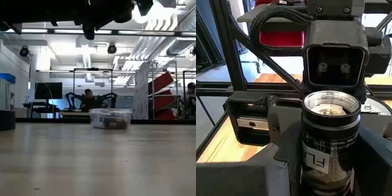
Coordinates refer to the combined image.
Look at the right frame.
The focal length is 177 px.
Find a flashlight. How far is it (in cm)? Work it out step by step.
Location: (330, 142)
Opposite edges: (301, 143), (354, 143)
Size in the image = 354 - 301 = 53 px
Actual size ≈ 2.4 cm
Distance = focal length × actual size / size in the image = 177 × 2.4 / 53 = 8.0 cm
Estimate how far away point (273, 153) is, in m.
0.07
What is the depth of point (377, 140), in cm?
7.7
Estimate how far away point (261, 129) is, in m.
0.17
